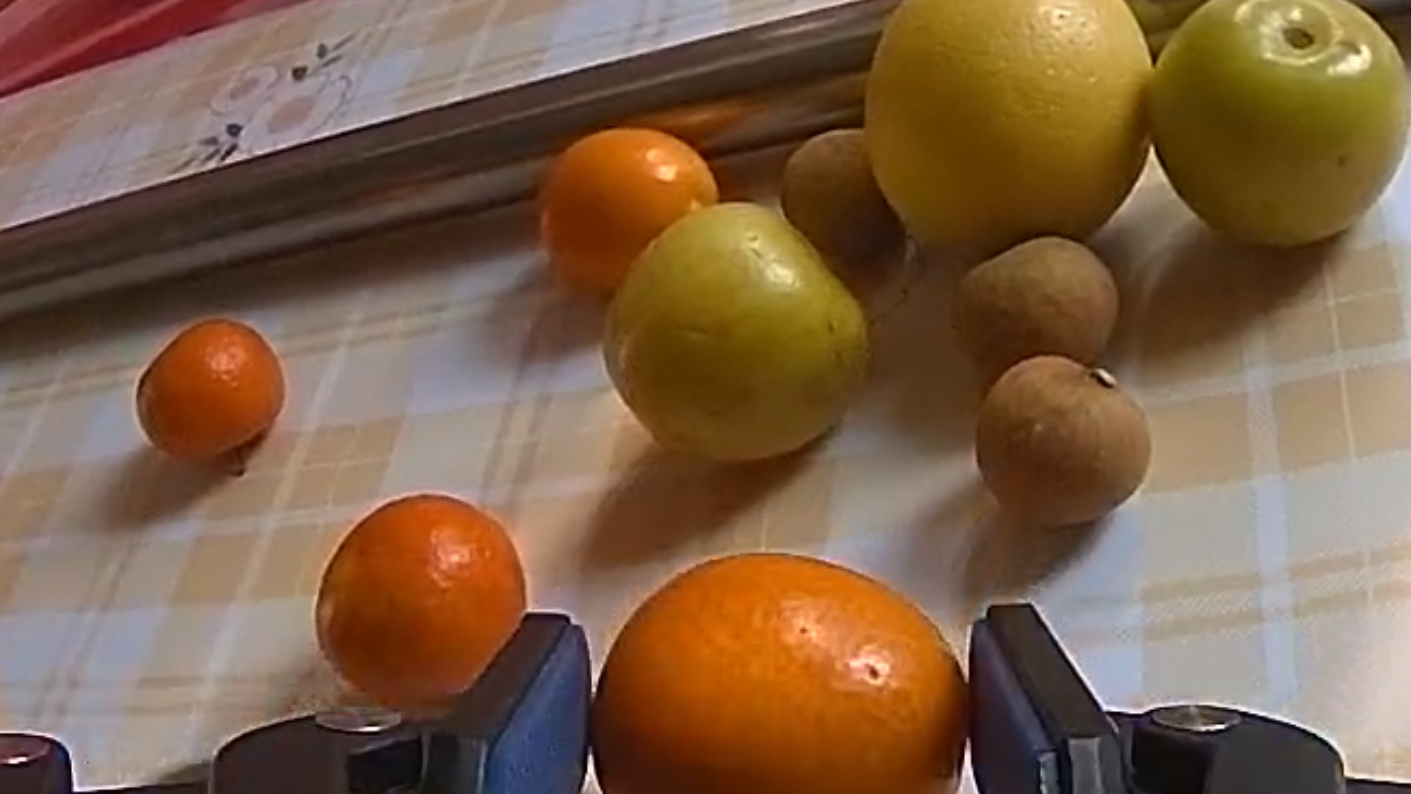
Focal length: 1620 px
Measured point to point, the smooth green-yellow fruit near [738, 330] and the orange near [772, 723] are 15.1 centimetres apart.
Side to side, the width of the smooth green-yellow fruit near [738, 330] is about 4.3 centimetres.
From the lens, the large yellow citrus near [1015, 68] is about 28.3 centimetres away.
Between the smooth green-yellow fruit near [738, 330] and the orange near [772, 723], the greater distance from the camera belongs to the smooth green-yellow fruit.
